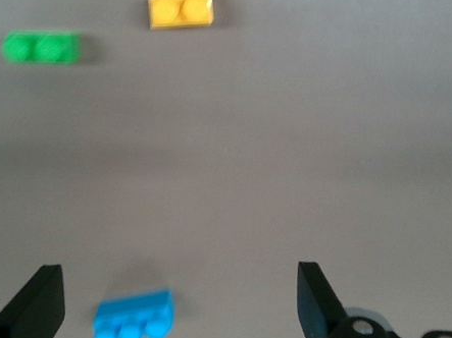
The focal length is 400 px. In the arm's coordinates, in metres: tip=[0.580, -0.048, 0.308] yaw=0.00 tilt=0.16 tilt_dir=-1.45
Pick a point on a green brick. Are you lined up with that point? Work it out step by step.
Green brick: pixel (26, 46)
Spot straight below the gripper: (192, 110)
Gap right in the image: about -0.163 m
Gap up in the image: about 0.081 m
Image right, in the arm's axes = (cos(yaw), sin(yaw)) = (cos(0.00), sin(0.00)) = (1.000, 0.000)
Image up, in the arm's axes = (-sin(yaw), cos(yaw)) = (0.000, 1.000)
Move = gap right * image right + gap up * image up = -0.163 * (1.000, 0.000) + 0.081 * (0.000, 1.000) = (-0.163, 0.081) m
Goal = tip + move = (0.580, -0.048) + (-0.163, 0.081) = (0.417, 0.033) m
Distance to move = sqrt((-0.163)^2 + 0.081^2) = 0.182 m
Lined up (within 0.02 m)? 0.182 >= 0.02, so no
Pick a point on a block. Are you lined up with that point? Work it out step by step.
Block: pixel (126, 320)
Spot straight below the gripper: (192, 110)
Gap right in the image: about -0.090 m
Gap up in the image: about -0.254 m
Image right, in the arm's axes = (cos(yaw), sin(yaw)) = (cos(0.00), sin(0.00)) = (1.000, 0.000)
Image up, in the arm's axes = (-sin(yaw), cos(yaw)) = (0.000, 1.000)
Move = gap right * image right + gap up * image up = -0.090 * (1.000, 0.000) + (-0.254) * (0.000, 1.000) = (-0.090, -0.254) m
Goal = tip + move = (0.580, -0.048) + (-0.090, -0.254) = (0.490, -0.302) m
Distance to move = sqrt((-0.090)^2 + (-0.254)^2) = 0.269 m
Lined up (within 0.02 m)? 0.269 >= 0.02, so no
